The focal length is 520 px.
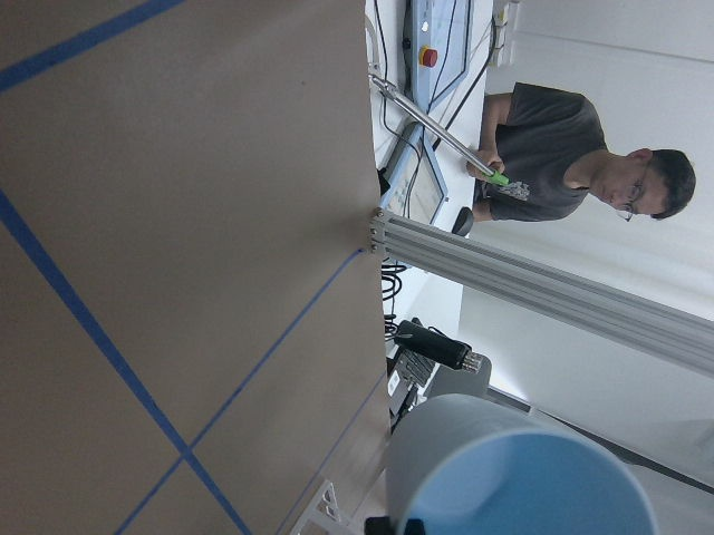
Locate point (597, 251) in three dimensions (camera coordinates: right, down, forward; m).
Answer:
(1.203, -0.092, 2.593)

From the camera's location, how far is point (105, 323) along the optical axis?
0.39 m

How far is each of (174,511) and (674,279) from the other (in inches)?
100.15

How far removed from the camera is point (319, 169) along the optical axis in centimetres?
57.2

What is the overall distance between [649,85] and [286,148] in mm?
2308

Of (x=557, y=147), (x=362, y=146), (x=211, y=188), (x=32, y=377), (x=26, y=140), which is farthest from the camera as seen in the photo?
(x=557, y=147)

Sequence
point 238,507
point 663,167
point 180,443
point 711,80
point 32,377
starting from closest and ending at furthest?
point 32,377 < point 180,443 < point 238,507 < point 663,167 < point 711,80

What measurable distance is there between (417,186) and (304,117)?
0.56 metres

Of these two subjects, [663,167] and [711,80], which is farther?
[711,80]

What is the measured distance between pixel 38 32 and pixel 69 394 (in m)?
0.25

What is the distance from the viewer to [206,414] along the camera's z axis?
550 mm

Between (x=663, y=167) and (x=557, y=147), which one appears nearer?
(x=663, y=167)

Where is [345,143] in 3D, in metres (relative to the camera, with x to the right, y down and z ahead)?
(-0.014, -0.146, 0.599)

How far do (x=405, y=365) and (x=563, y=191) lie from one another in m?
0.77

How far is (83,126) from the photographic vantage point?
1.064 feet

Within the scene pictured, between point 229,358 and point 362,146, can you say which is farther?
point 362,146

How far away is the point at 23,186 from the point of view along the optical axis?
305mm

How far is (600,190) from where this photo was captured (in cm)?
152.4

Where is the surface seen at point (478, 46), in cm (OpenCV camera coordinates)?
(26.6, -49.3, 114.0)

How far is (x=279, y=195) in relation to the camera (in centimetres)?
52.6

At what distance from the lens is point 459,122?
120.5 centimetres

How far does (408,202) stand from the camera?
101.4cm

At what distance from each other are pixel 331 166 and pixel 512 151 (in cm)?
118.9
